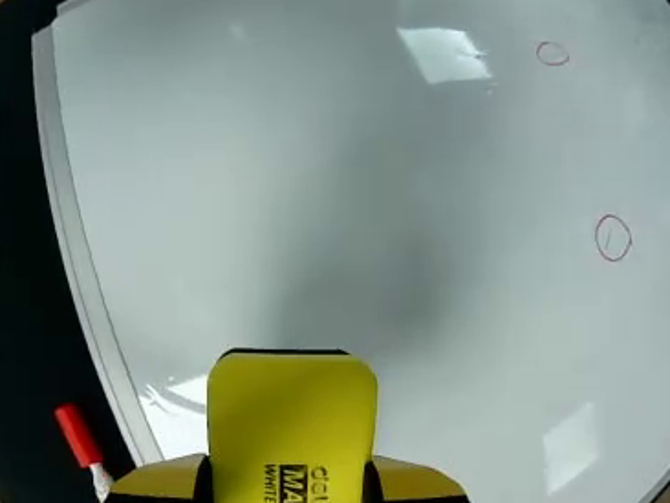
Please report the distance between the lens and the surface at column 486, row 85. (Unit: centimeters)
24 centimeters
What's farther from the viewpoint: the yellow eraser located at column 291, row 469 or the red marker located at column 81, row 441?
the red marker
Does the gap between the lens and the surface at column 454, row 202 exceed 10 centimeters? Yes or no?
yes
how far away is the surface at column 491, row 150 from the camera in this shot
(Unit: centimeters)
23 centimeters
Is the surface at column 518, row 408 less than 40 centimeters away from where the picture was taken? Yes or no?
yes
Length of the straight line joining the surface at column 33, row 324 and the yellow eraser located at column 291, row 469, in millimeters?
185 millimeters
